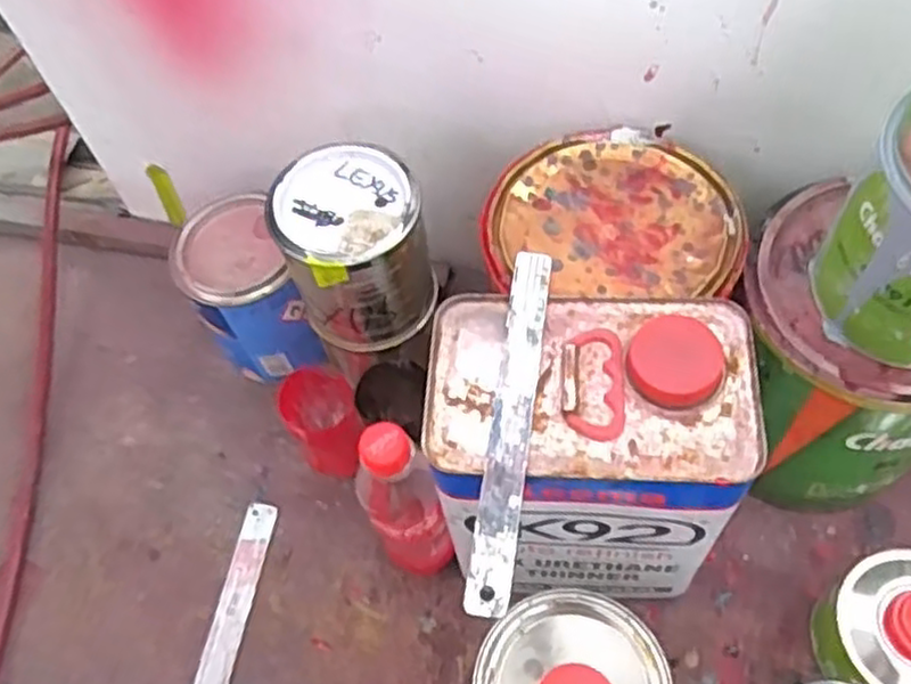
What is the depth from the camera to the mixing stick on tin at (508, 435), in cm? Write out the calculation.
Opposite edges: (535, 252), (483, 617)
Real span across the line of sight ≈ 18.5 cm
Span in the image = √((535 - 483)² + (617 - 252)²) = 369 px
Focal length ≈ 820 px
Depth = focal length × real span / span in the image = 820 × 18.5 / 369 = 41.1 cm
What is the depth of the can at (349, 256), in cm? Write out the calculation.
Opposite edges: (352, 143), (352, 344)
Real span across the line of sight ≈ 14.2 cm
Span in the image = 344 - 143 = 201 px
Depth = focal length × real span / span in the image = 820 × 14.2 / 201 = 57.9 cm
